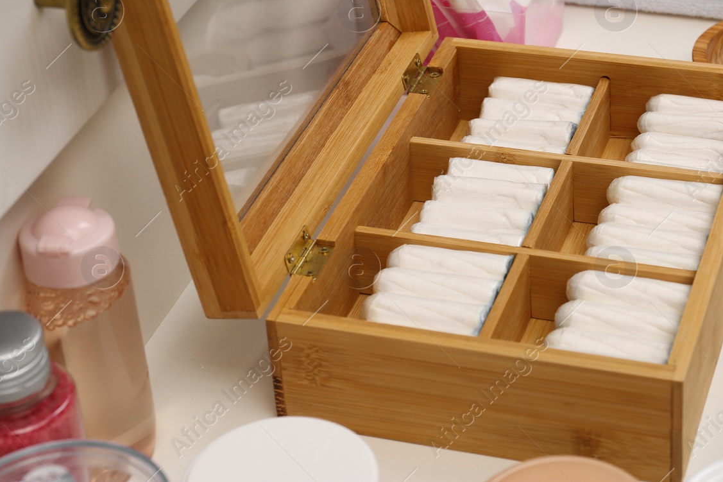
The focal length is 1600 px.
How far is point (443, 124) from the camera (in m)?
0.879
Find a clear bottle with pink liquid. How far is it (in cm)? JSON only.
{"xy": [90, 318], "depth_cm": 68.5}
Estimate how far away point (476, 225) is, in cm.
79.1
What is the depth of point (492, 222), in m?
0.788
